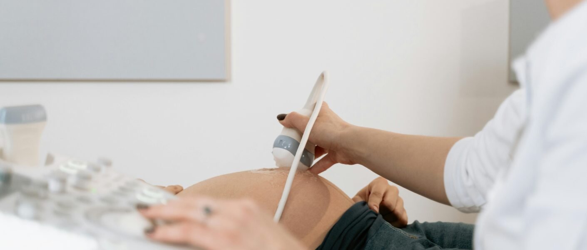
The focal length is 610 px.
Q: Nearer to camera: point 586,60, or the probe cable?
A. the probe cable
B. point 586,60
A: B. point 586,60
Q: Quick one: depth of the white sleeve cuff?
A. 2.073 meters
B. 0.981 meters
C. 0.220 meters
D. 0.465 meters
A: B. 0.981 meters
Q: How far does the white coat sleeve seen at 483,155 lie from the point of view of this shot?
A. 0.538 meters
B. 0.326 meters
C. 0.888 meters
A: C. 0.888 meters
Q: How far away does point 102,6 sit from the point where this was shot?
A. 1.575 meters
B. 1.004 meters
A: A. 1.575 meters
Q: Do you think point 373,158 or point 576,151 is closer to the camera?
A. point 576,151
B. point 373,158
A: A. point 576,151
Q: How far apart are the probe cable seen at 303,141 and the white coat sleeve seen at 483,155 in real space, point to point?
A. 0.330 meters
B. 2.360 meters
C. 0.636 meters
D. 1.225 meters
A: A. 0.330 meters
